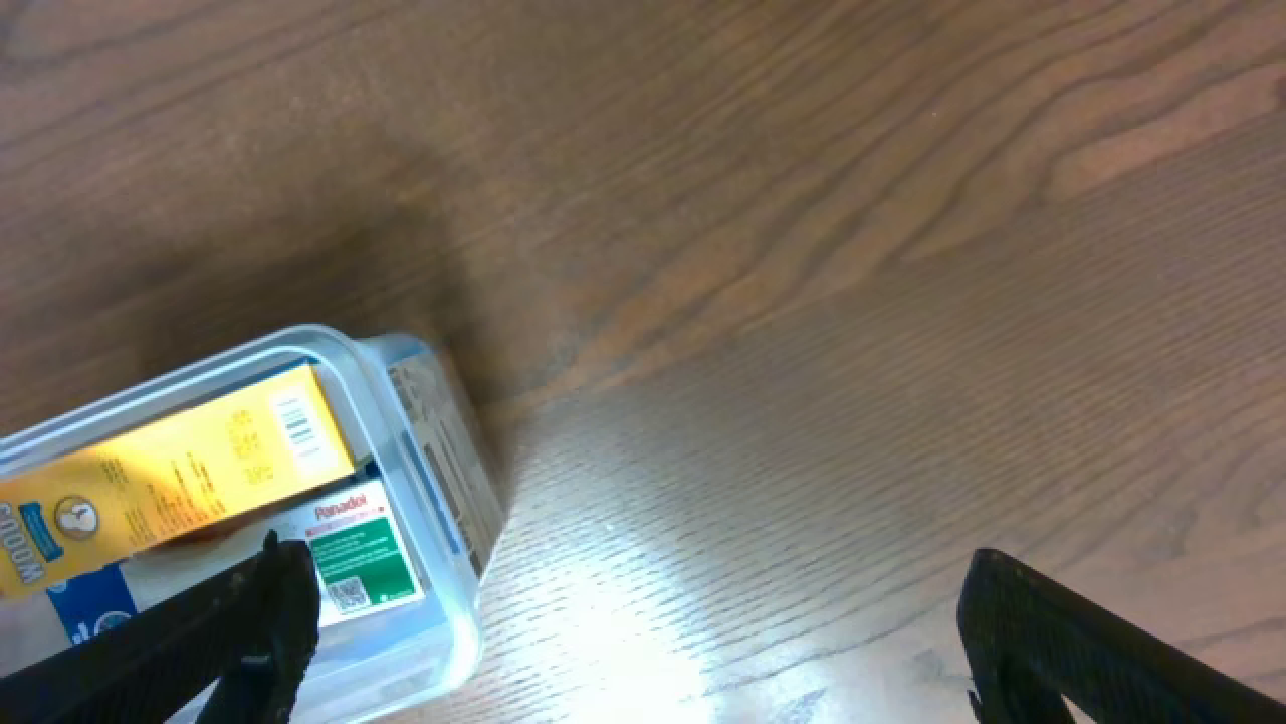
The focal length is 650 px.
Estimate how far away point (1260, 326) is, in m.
0.294
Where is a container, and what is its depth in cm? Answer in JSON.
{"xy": [394, 656], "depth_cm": 25.7}
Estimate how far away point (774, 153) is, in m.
0.287
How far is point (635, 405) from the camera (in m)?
0.303
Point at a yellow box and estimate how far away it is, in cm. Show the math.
Pixel: (248, 449)
Edge pixels: (139, 428), (178, 533)
Size in the image = √((178 − 139)² + (533 − 428)²) = 112 px
Physical size ≈ 3.8 cm
Distance = focal length × physical size / size in the image = 650 × 3.8 / 112 = 22.1 cm
